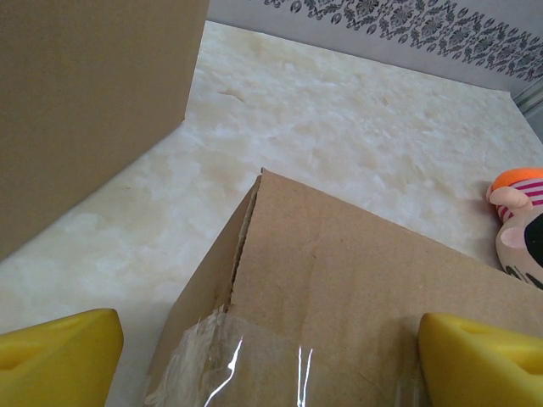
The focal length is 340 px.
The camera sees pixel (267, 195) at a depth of 3.9 in.
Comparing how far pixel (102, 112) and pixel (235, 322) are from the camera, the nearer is pixel (235, 322).
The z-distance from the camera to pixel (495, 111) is 23.0 in.
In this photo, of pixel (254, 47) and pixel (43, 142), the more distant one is pixel (254, 47).
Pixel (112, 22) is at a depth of 5.6 in.
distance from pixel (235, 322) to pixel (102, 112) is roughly 6.1 in
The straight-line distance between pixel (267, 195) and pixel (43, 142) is 4.9 in.
